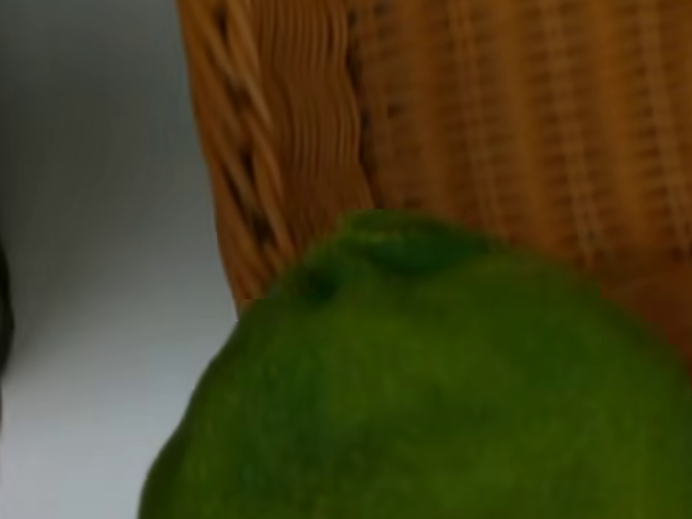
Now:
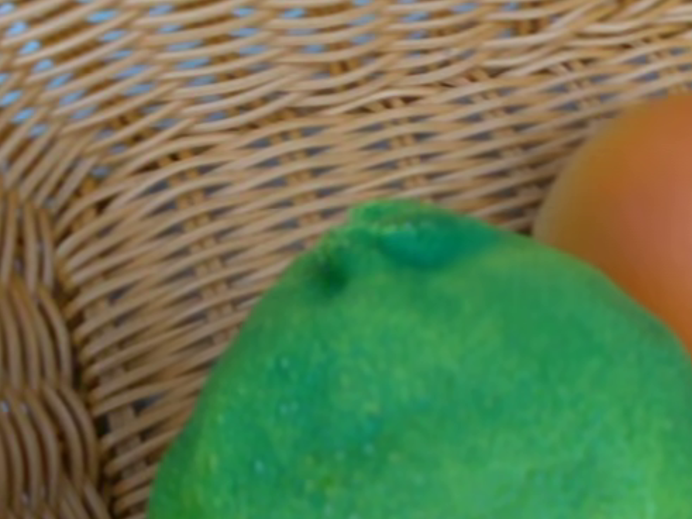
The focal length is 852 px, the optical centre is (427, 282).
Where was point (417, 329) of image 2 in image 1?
moved
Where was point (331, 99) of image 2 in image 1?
out of view
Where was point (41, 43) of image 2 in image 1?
out of view
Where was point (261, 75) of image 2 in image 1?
out of view
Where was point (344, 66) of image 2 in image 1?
out of view
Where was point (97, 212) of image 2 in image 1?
out of view
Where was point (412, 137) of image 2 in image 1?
out of view
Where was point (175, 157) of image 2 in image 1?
out of view
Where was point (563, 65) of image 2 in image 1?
out of view
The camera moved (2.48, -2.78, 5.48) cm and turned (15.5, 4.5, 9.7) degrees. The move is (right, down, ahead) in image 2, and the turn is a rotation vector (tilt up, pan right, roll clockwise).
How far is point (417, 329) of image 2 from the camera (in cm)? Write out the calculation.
In image 1: it moved, so can't triangulate
Estimated depth ~ 7.3 cm
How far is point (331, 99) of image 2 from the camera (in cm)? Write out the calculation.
In image 1: out of view, so can't triangulate
Estimated depth ~ 19.6 cm
